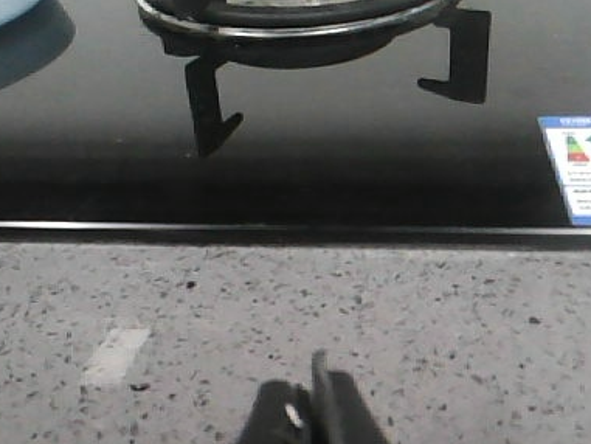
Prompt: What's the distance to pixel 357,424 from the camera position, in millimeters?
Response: Roughly 95 mm.

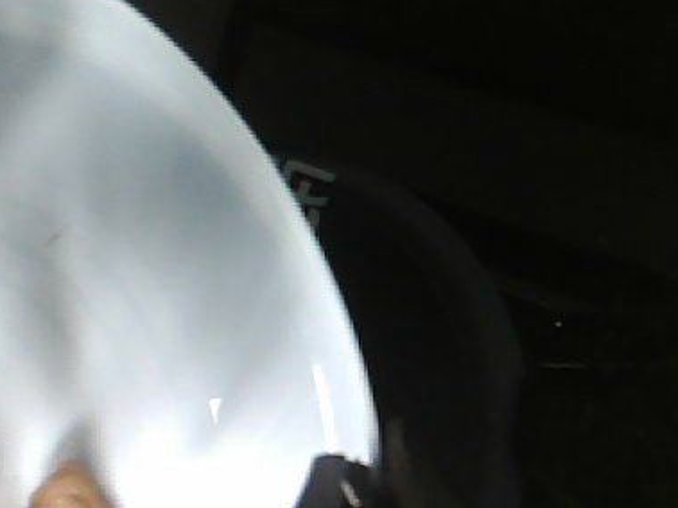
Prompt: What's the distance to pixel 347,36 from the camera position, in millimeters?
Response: Roughly 211 mm.

